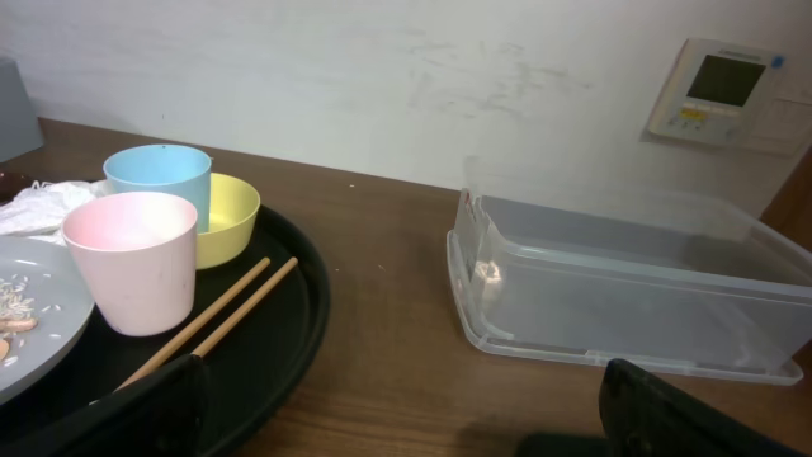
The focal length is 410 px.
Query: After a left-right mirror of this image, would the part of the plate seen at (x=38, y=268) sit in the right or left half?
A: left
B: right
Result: B
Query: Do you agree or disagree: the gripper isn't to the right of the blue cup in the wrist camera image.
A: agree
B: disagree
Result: B
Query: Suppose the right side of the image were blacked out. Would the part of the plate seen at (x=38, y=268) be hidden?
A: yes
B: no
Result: B
